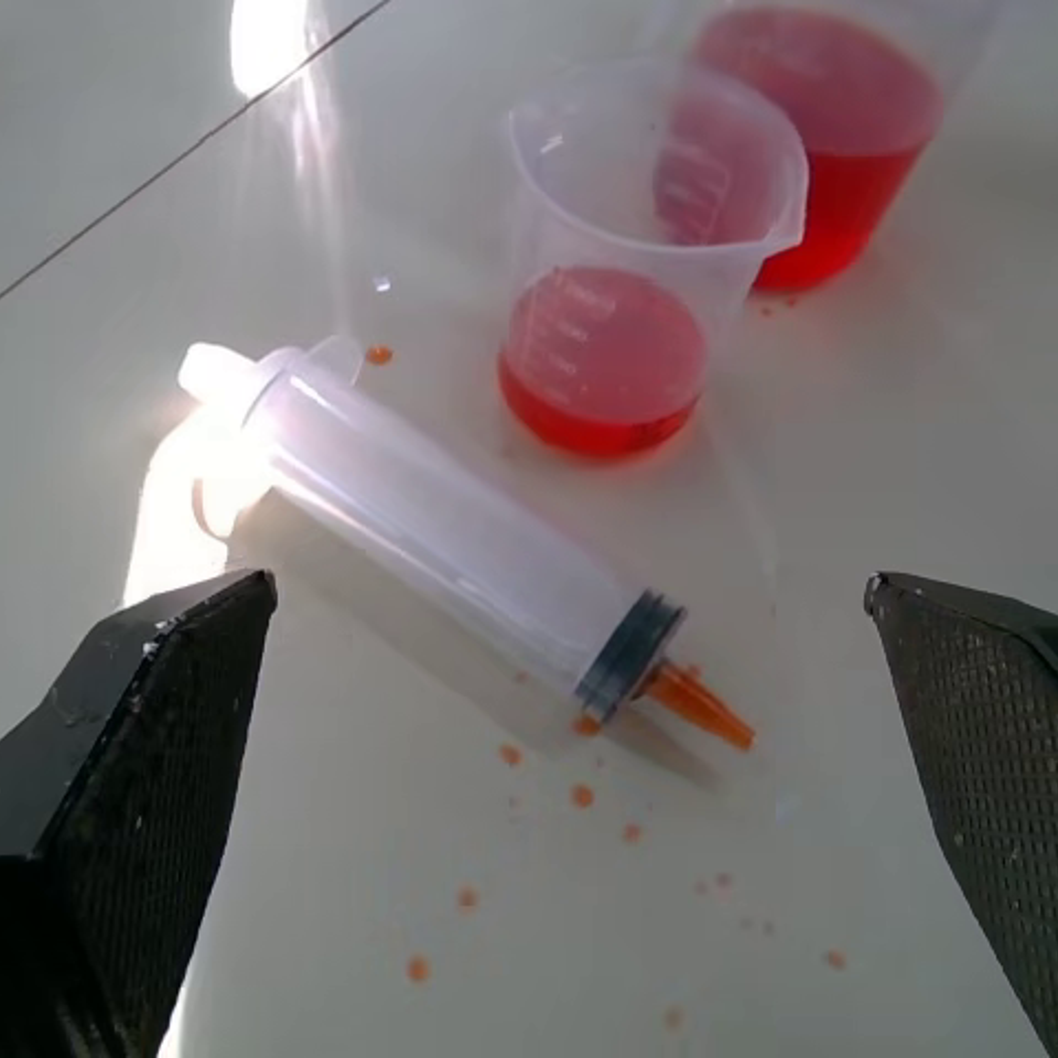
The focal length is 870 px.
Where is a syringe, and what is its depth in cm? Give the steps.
Location: (589, 629)
Edges: (429, 597), (510, 497)
Apparent size = √((510 - 429)² + (597 - 497)²) = 129 px
Real size ≈ 3.5 cm
Distance = focal length × real size / apparent size = 870 × 3.5 / 129 = 23.6 cm
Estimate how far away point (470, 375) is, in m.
0.299
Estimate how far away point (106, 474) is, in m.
0.271
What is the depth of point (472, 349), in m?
0.306
